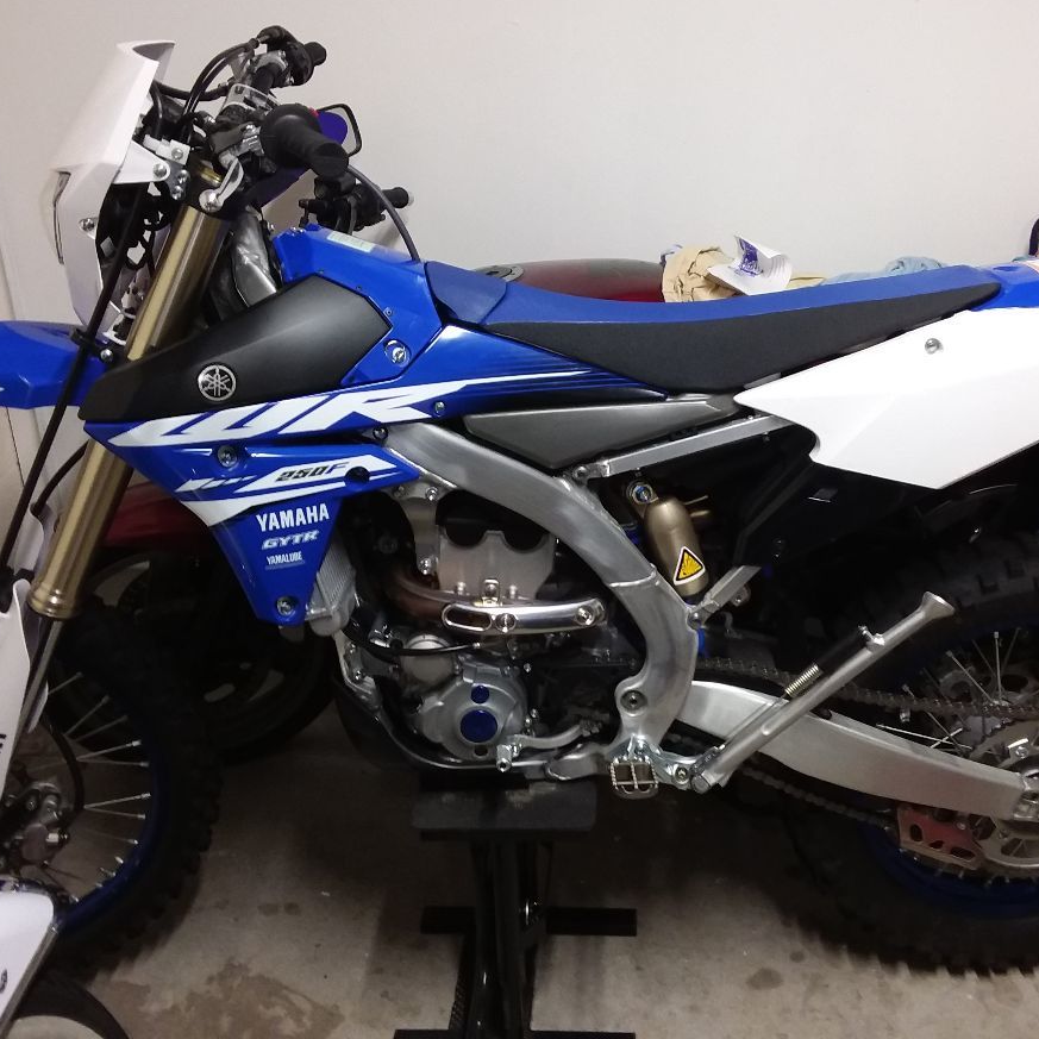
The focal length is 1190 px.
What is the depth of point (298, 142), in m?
1.039
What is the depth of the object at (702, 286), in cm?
201.2
